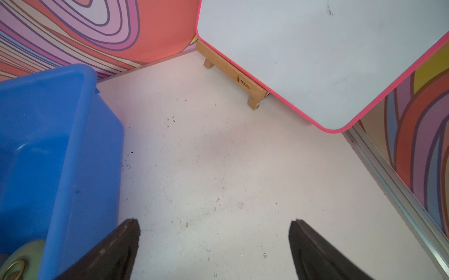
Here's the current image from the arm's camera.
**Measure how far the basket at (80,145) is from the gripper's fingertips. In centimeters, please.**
Approx. 20.3cm

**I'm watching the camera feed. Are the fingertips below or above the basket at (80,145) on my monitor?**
Below

